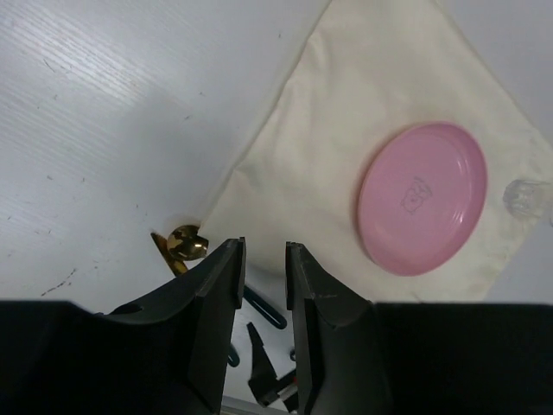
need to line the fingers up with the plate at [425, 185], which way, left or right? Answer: Right.
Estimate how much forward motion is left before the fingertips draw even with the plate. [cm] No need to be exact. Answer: Roughly 22 centimetres.
